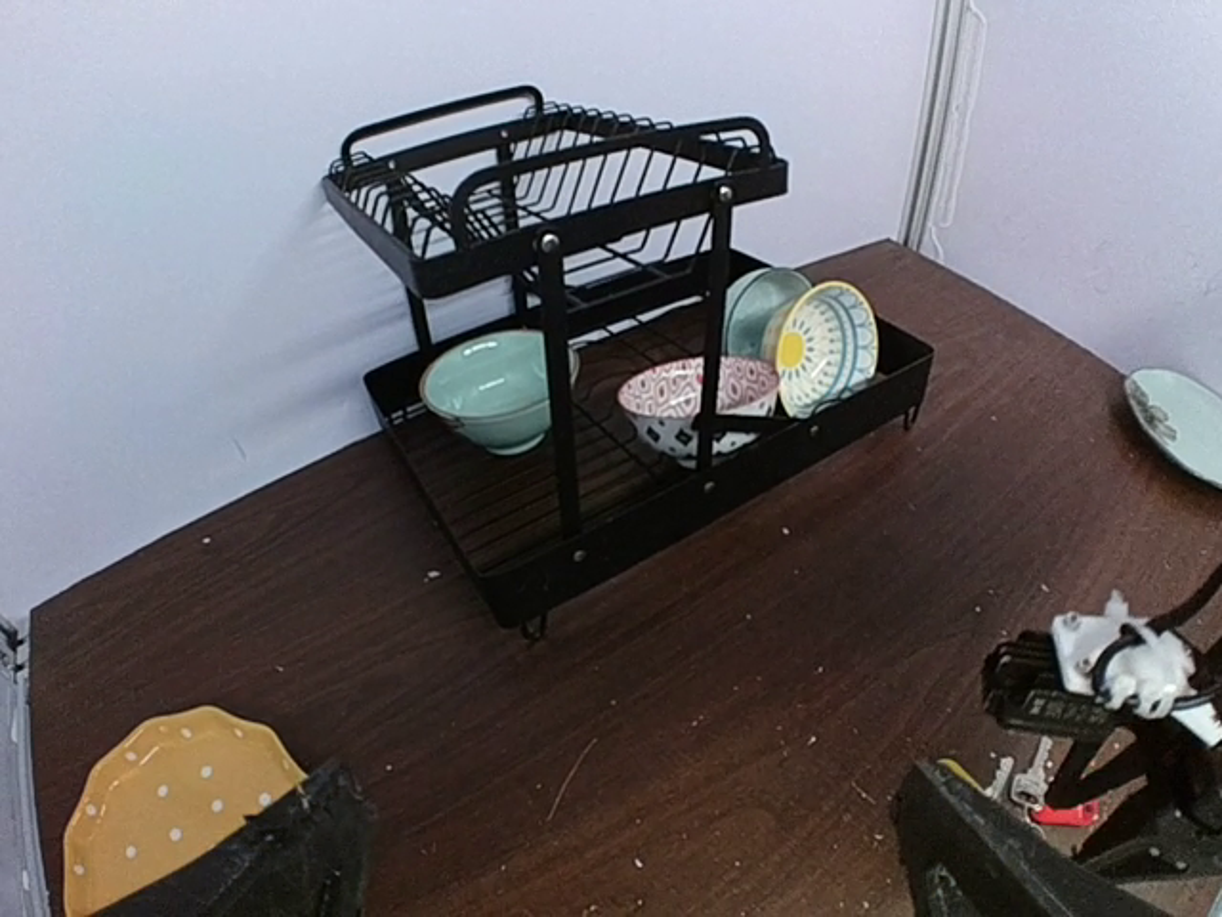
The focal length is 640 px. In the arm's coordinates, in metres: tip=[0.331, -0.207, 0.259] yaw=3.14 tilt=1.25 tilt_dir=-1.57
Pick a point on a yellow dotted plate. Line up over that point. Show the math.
Yellow dotted plate: pixel (184, 782)
Going straight down, the gripper lands: below the picture
Error right in the picture ≈ -0.284 m
Error up in the picture ≈ 0.057 m
Picture right, in the arm's axes = (cos(yaw), sin(yaw)) = (cos(3.14), sin(3.14)) = (-1.000, 0.002)
Picture up, in the arm's axes = (-sin(yaw), cos(yaw)) = (-0.002, -1.000)
Move = error right × picture right + error up × picture up = -0.284 × (-1.000, 0.002) + 0.057 × (-0.002, -1.000) = (0.284, -0.058) m
Target = tip + move = (0.331, -0.207) + (0.284, -0.058) = (0.615, -0.265) m
Distance to move = √(0.284² + (-0.058)²) = 0.290 m
Lined up already (within 0.02 m)? 0.290 ≥ 0.02, so no
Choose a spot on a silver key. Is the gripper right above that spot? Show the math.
Silver key: pixel (1028, 788)
Going straight down, the gripper lands: below the picture
Error right in the picture ≈ 0.228 m
Error up in the picture ≈ 0.063 m
Picture right, in the arm's axes = (cos(yaw), sin(yaw)) = (cos(3.14), sin(3.14)) = (-1.000, 0.002)
Picture up, in the arm's axes = (-sin(yaw), cos(yaw)) = (-0.002, -1.000)
Move = error right × picture right + error up × picture up = 0.228 × (-1.000, 0.002) + 0.063 × (-0.002, -1.000) = (-0.228, -0.063) m
Target = tip + move = (0.331, -0.207) + (-0.228, -0.063) = (0.103, -0.270) m
Distance to move = √((-0.228)² + (-0.063)²) = 0.237 m
Lined up (within 0.02 m)? 0.237 ≥ 0.02, so no
